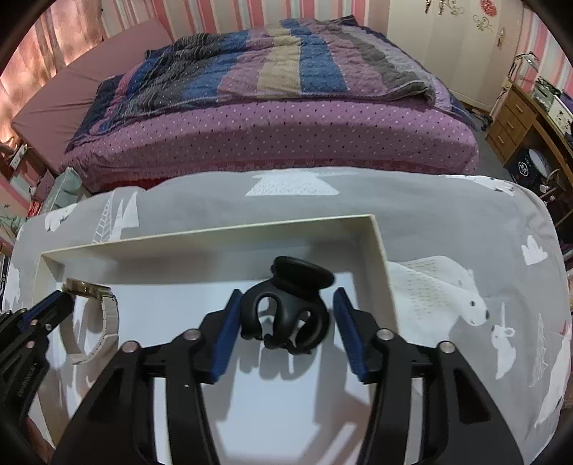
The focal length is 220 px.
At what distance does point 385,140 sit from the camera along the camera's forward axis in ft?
2.245

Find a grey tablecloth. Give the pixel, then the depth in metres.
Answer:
[448, 221], 0.152 metres

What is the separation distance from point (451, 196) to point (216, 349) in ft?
0.719

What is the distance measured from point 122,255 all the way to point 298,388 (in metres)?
0.156

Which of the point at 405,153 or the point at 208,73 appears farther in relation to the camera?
the point at 208,73

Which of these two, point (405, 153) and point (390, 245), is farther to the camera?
point (405, 153)

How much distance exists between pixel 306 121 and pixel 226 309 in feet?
2.331

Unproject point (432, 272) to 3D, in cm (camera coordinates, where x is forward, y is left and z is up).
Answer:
(13.5, -10.6, -2.7)

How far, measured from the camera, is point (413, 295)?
0.130 meters

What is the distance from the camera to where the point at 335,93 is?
640 mm

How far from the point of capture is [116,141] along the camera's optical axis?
0.728m

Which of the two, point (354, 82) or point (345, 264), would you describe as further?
point (354, 82)

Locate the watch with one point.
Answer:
(90, 290)

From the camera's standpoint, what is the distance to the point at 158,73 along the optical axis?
911mm

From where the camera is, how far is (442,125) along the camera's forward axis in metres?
0.613

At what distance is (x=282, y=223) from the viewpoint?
0.398ft

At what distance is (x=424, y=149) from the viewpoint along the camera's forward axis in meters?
0.685

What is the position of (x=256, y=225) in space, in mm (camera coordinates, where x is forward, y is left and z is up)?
(121, 17, 5)

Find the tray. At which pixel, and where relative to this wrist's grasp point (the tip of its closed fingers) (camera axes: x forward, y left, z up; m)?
[380, 250], offset (-0.017, -0.049, 0.028)

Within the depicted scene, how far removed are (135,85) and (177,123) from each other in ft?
2.272
